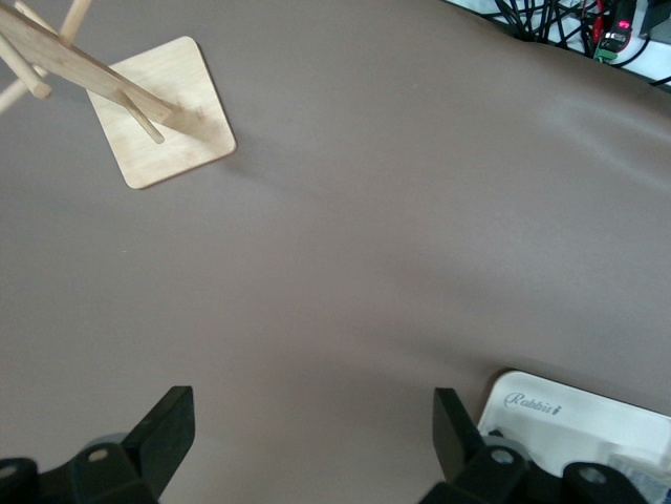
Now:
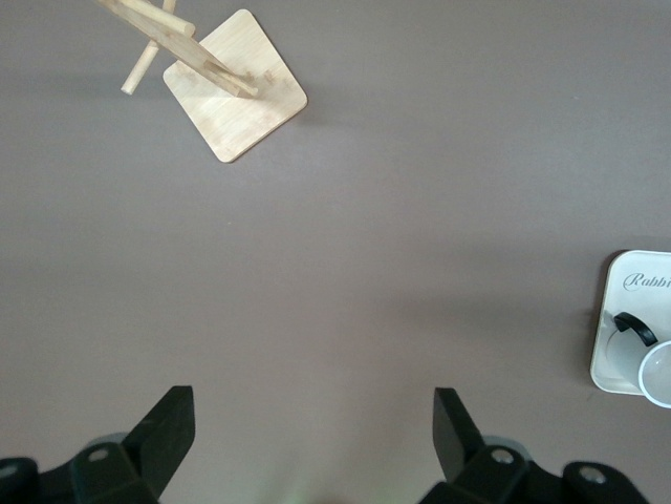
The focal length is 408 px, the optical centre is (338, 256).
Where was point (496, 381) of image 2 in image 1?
[366, 471]
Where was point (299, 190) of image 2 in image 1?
[206, 236]
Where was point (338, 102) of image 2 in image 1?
[267, 157]
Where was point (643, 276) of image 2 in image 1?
[523, 397]
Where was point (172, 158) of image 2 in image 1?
[75, 168]
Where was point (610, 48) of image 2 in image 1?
[536, 177]
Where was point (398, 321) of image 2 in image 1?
[281, 392]
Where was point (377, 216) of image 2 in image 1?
[282, 282]
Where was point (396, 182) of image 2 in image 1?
[309, 252]
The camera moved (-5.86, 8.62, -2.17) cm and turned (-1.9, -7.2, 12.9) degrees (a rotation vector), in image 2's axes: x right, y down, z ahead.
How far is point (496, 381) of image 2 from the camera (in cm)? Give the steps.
In image 1: (366, 471)
Lens distortion: small
Corrected for the turn = (366, 471) rotated by (1.9, 7.2, -12.9) degrees = (463, 442)
Shift in y = 442 − 381 = 61 px
Pixels from centre = 442 − 256 = 186 px
Depth = (focal length × move down − pixels from centre × move ahead) ÷ shift = (408 × 8.62 − 186 × (-2.17)) ÷ 61 = (3516.96 − (-403.62)) ÷ 61 = 3920.58 ÷ 61 = 64.3 cm
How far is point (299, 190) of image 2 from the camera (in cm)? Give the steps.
In image 1: (206, 236)
Lens distortion: small
Corrected for the turn = (206, 236) rotated by (1.9, 7.2, -12.9) degrees = (258, 247)
Shift in y = 247 − 190 = 57 px
Pixels from centre = 247 − 256 = -9 px
Depth = (focal length × move down − pixels from centre × move ahead) ÷ shift = (408 × 8.62 − (-9) × (-2.17)) ÷ 57 = (3516.96 − 19.53) ÷ 57 = 3497.43 ÷ 57 = 61.4 cm
